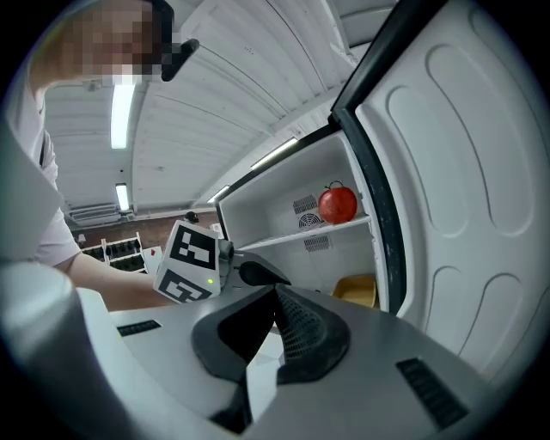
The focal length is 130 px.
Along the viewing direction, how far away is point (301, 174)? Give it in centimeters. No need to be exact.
Its depth is about 34 cm.

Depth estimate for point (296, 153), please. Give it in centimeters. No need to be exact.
The camera is 23 cm from point (296, 153).

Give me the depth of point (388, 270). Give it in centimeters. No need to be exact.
Its depth is about 14 cm.

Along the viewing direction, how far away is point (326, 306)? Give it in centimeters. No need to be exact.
7 cm, roughly.

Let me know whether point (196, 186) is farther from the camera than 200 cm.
yes

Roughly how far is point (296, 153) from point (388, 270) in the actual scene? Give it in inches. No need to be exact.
Somewhere around 10 in.

